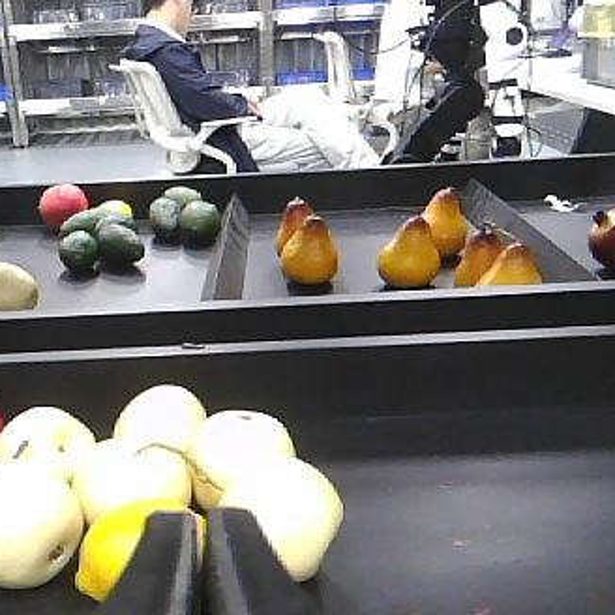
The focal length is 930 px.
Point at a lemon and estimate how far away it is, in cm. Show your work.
Pixel: (111, 542)
Endpoints: (76, 584), (159, 499)
Apparent size = sqrt((159 - 76)**2 + (584 - 499)**2) = 119 px
Real size ~ 7.2 cm
Distance from the camera = focal length * real size / apparent size = 930 * 7.2 / 119 = 56.3 cm
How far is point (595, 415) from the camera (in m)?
0.809
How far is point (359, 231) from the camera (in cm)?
143.9
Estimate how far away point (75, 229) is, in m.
1.414
